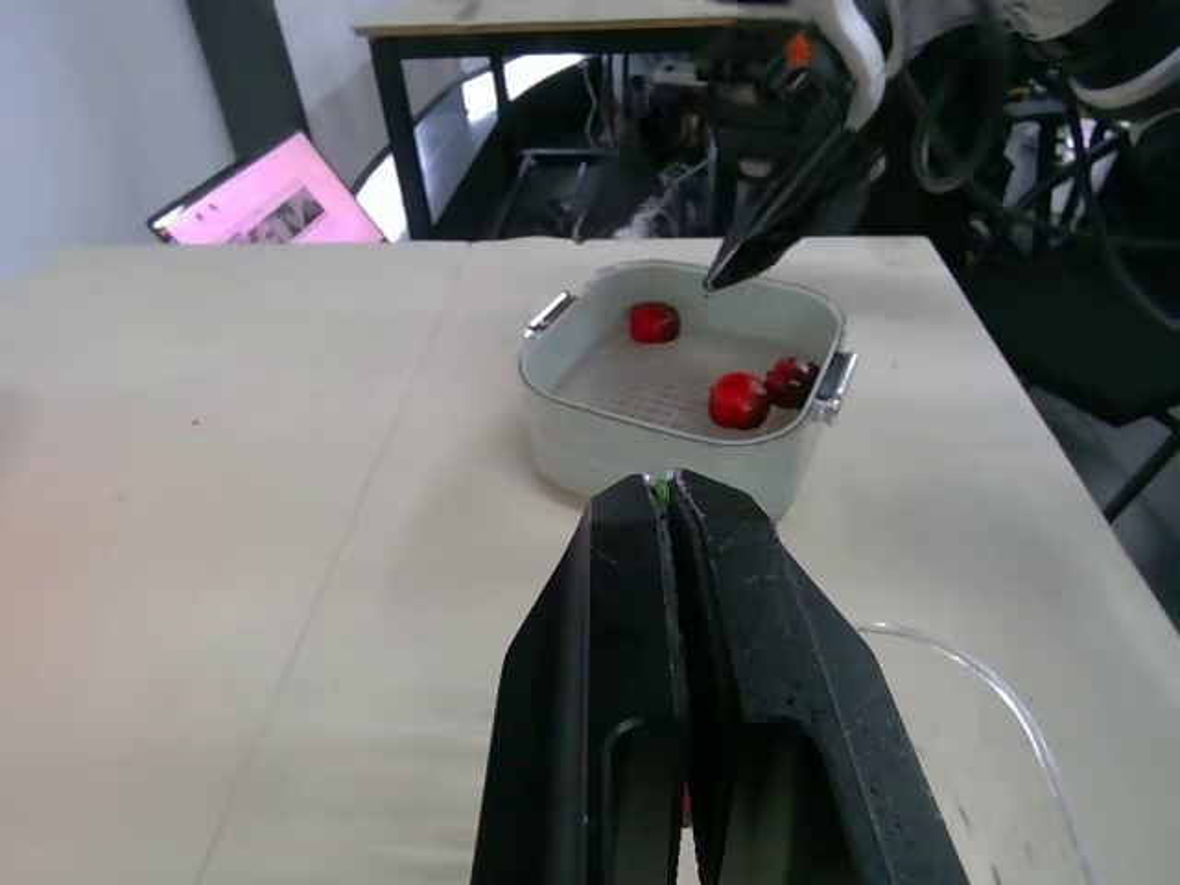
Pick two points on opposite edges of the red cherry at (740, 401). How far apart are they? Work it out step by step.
Actual size: about 2.9 cm
Endpoints: (710, 401), (767, 401)
Size in the image = 767 - 710 = 57 px
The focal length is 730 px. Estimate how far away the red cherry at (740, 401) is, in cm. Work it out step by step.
Depth = focal length * actual size / size in the image = 730 * 2.9 / 57 = 37.1 cm
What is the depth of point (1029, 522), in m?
0.367
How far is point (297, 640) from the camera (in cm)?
32.8
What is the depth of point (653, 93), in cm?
34.9
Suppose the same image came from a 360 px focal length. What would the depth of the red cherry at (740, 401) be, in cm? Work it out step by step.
Depth = focal length * actual size / size in the image = 360 * 2.9 / 57 = 18.3 cm
